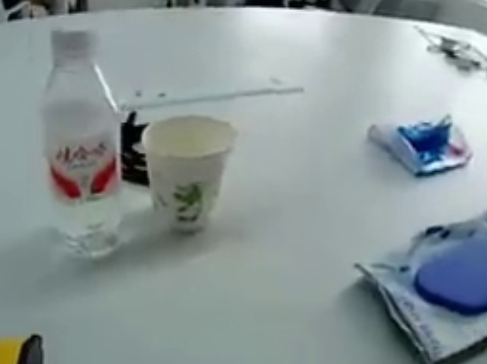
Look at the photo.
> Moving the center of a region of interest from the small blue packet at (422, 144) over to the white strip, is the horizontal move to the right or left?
left
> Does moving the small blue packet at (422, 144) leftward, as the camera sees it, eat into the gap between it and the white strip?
yes
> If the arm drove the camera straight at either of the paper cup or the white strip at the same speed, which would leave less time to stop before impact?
the paper cup
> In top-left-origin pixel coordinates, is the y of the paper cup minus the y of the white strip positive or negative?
positive
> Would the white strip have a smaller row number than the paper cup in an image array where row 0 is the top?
yes
